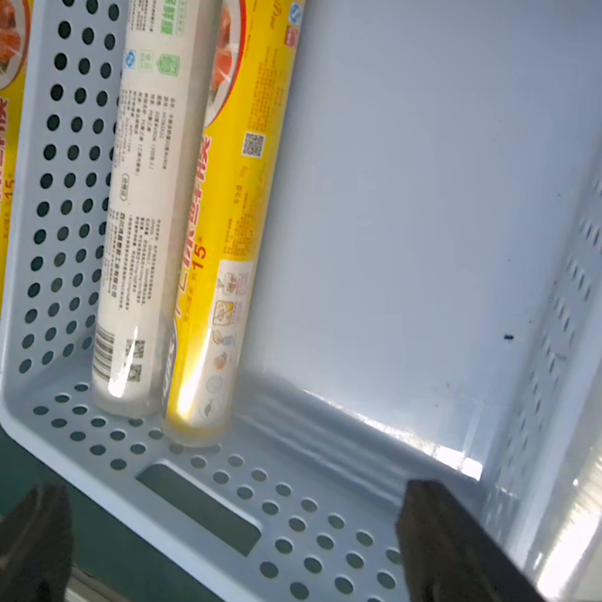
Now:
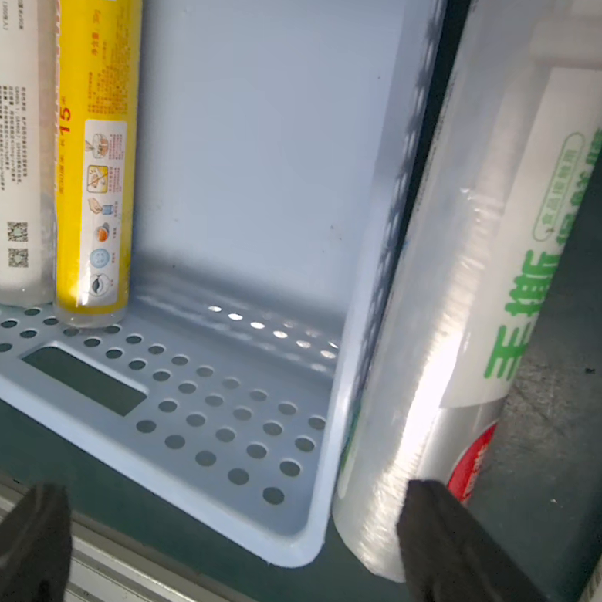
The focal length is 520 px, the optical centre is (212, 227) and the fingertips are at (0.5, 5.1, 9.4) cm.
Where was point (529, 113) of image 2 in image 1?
out of view
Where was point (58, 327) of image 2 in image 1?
[163, 442]
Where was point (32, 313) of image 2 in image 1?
[137, 424]
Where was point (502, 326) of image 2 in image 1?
out of view
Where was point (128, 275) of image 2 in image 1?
[233, 396]
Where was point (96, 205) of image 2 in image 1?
[219, 336]
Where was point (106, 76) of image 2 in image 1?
[244, 223]
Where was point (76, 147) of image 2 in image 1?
[207, 283]
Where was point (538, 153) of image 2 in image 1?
out of view
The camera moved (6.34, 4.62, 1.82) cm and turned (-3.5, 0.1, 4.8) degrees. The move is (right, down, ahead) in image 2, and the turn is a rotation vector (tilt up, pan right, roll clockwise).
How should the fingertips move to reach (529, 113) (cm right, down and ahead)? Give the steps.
Same point in image 1: out of view, so can't triangulate
Depth by eye ≈ 15.5 cm
Right of the camera ≈ 9.4 cm
Down from the camera ≈ -3.1 cm
From the fingertips = (right, down, depth) - fingertips = (9.4, -3.1, 15.5) - (0.5, 5.1, 9.4) = (8.9, -8.2, 6.1) cm
Between the fingers? no
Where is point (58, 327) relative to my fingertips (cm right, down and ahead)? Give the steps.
Same point in image 1: (163, 442)
Lens distortion: small
With the camera's turn undone = (163, 442) rotated by (3.5, -0.1, -4.8) degrees = (180, 409)
Parallax in x = 180 - 58 = 122 px
Pixels from centre = 180 - 212 = -32 px
Depth = (focal length × move right - pixels from centre × move ahead) / parallax = (520 × 6.34 - (-32) × 1.82) / 122 = (3296.8 - (-58.24)) / 122 = 3355.04 / 122 = 27.5 cm
Right of the camera ≈ -8.2 cm
Down from the camera ≈ 5.0 cm
From the fingertips = (right, down, depth) - fingertips = (-8.2, 5.0, 27.5) - (0.5, 5.1, 9.4) = (-8.7, -0.1, 18.1) cm
Between the fingers? no
